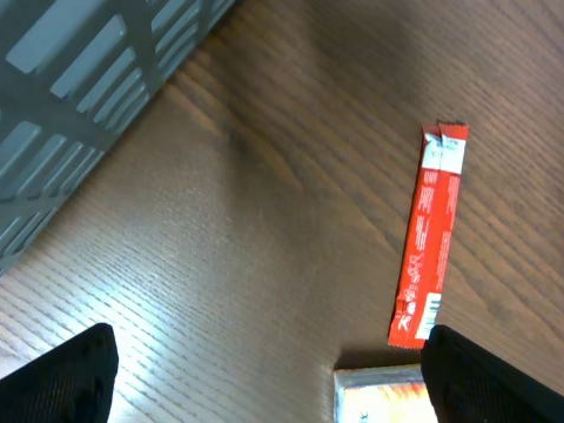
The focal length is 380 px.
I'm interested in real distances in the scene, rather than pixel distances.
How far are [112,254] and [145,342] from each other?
60 millimetres

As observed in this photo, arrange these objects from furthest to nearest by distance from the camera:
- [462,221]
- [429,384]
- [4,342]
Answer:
[462,221], [4,342], [429,384]

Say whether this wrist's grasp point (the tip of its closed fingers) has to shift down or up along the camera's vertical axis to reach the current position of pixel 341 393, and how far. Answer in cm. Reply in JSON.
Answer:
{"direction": "down", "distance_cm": 8.0}

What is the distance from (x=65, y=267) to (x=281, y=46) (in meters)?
0.198

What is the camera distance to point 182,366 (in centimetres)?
24.3

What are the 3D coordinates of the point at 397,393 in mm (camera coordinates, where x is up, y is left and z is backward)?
(-112, -71, -237)

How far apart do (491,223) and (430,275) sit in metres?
0.065

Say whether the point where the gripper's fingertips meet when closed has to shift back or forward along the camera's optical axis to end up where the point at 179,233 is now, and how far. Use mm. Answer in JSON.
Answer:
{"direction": "forward", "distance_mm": 147}

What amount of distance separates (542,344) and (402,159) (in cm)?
17.6

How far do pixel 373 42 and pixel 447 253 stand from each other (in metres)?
0.153

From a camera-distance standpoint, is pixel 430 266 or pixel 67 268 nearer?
pixel 67 268

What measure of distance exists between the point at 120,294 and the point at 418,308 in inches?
7.72

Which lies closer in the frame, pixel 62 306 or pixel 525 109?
pixel 62 306

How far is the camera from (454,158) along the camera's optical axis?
26.5 centimetres

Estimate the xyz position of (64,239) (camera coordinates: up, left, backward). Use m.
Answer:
(-0.017, 0.135, -0.230)

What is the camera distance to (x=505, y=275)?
11.15 inches

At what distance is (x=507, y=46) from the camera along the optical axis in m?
0.283

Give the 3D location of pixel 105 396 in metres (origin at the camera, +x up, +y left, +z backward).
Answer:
(-0.046, 0.044, -0.092)

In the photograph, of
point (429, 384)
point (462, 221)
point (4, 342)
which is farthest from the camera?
point (462, 221)

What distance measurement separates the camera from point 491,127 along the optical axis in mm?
281

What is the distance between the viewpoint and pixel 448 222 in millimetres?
264

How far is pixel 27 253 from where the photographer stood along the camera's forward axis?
226 millimetres

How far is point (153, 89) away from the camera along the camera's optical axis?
226mm

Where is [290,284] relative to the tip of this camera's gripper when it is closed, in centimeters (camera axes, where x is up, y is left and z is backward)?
(-1.5, -1.0, -16.0)

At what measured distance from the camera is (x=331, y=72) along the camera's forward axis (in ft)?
0.852

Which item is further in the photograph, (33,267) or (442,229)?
(442,229)

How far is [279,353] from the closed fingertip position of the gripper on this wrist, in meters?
0.170
